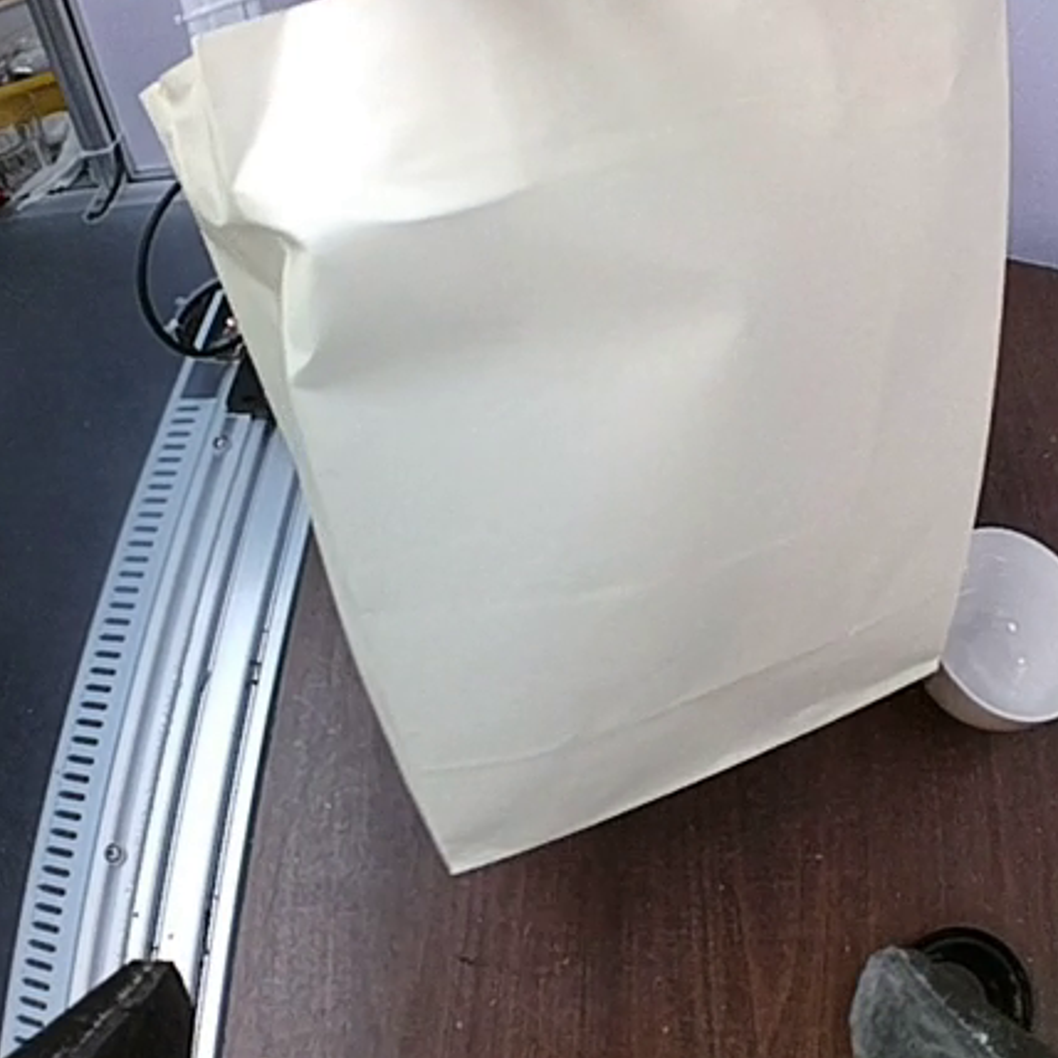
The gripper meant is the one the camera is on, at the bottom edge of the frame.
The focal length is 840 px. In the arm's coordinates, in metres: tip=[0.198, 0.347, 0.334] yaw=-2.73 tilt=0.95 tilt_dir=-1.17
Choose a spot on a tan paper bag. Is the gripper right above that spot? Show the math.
Tan paper bag: at (611, 278)
Where the gripper would land: (512, 1023)
Offset right in the picture ≈ 0.022 m
Offset up in the picture ≈ 0.145 m
Picture right, in the arm's axes = (cos(yaw), sin(yaw)) = (cos(-2.73), sin(-2.73)) = (-0.916, -0.400)
Picture up, in the arm's axes = (-sin(yaw), cos(yaw)) = (0.400, -0.916)
Move = offset right × picture right + offset up × picture up = 0.022 × (-0.916, -0.400) + 0.145 × (0.400, -0.916) = (0.038, -0.142) m
New position = tip + move = (0.198, 0.347) + (0.038, -0.142) = (0.236, 0.205) m
Distance to move = √(0.038² + (-0.142)²) = 0.147 m
Lined up (within 0.02 m)? 0.147 ≥ 0.02, so no
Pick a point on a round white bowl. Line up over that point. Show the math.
Round white bowl: at (1019, 668)
Where the gripper would land: (512, 1023)
Offset right in the picture ≈ 0.297 m
Offset up in the picture ≈ 0.168 m
Picture right, in the arm's axes = (cos(yaw), sin(yaw)) = (cos(-2.73), sin(-2.73)) = (-0.916, -0.400)
Picture up, in the arm's axes = (-sin(yaw), cos(yaw)) = (0.400, -0.916)
Move = offset right × picture right + offset up × picture up = 0.297 × (-0.916, -0.400) + 0.168 × (0.400, -0.916) = (-0.205, -0.273) m
New position = tip + move = (0.198, 0.347) + (-0.205, -0.273) = (-0.007, 0.074) m
Distance to move = √((-0.205)² + (-0.273)²) = 0.341 m
Lined up already (within 0.02 m)? 0.341 ≥ 0.02, so no
